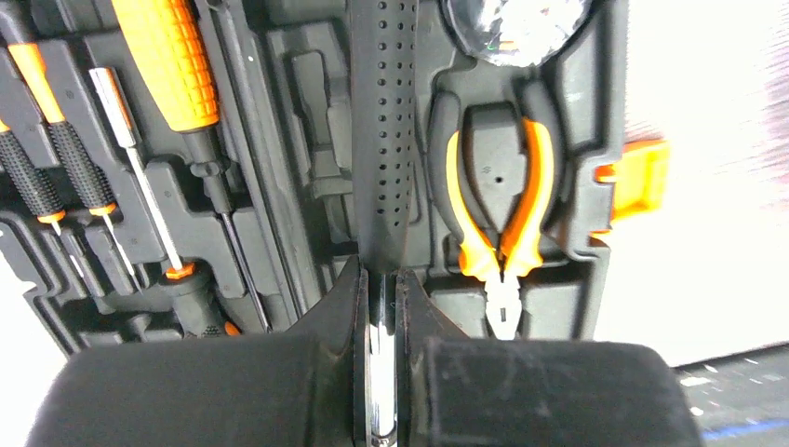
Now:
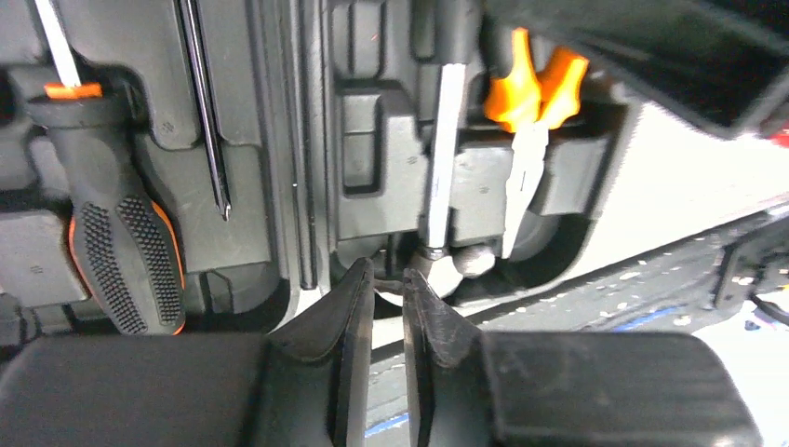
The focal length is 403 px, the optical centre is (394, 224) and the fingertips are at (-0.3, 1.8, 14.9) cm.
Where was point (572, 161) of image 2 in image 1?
[548, 302]
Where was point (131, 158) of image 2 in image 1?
[212, 303]
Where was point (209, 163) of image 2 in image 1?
[255, 305]
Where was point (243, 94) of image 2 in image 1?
[263, 270]
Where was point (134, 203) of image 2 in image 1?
[212, 330]
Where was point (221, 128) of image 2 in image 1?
[257, 287]
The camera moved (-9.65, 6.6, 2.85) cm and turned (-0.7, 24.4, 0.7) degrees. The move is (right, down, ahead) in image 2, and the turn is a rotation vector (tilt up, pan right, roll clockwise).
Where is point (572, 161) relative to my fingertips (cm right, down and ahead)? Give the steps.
Match in image 1: (548, 302)
Lens distortion: small
Corrected for the turn = (548, 302) rotated by (0.7, -24.4, -0.7) degrees = (370, 291)
Parallax in x = 370 − 572 = -202 px
Pixels from centre = 370 − 394 = -24 px
Depth = (focal length × move right − pixels from centre × move ahead) ÷ parallax = (403 × (-9.65) − (-24) × 2.85) ÷ (-202) = (-3888.95 − (-68.4)) ÷ (-202) = -3820.55 ÷ (-202) = 18.9 cm
Right of the camera = (x − centre x) × depth ÷ focal length = (572 − 394) × 18.9 ÷ 403 = 8.3 cm
Down from the camera = (y − centre y) × depth ÷ focal length = (161 − 224) × 18.9 ÷ 403 = -3.0 cm
Offset = (right, down, depth) − fingertips = (8.3, -3.0, 18.9) − (-0.3, 1.8, 14.9) = (8.6, -4.8, 4.0) cm
Would closing now pinch that exact spot? no
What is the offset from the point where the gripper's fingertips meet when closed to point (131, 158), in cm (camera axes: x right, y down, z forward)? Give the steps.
Match in image 1: (212, 303)
Lens distortion: small
Corrected for the turn = (212, 303) rotated by (0.7, -24.4, -0.7) degrees = (-62, 331)
Parallax in x = -62 − 131 = -193 px
Pixels from centre = -62 − 394 = -456 px
Depth = (focal length × move right − pixels from centre × move ahead) ÷ parallax = (403 × (-9.65) − (-456) × 2.85) ÷ (-193) = (-3888.95 − (-1299.6)) ÷ (-193) = -2589.35 ÷ (-193) = 13.4 cm
Right of the camera = (x − centre x) × depth ÷ focal length = (131 − 394) × 13.4 ÷ 403 = -8.7 cm
Down from the camera = (y − centre y) × depth ÷ focal length = (158 − 224) × 13.4 ÷ 403 = -2.2 cm
Offset = (right, down, depth) − fingertips = (-8.7, -2.2, 13.4) − (-0.3, 1.8, 14.9) = (-8.4, -4.0, -1.5) cm
Would closing now pinch that exact spot? no
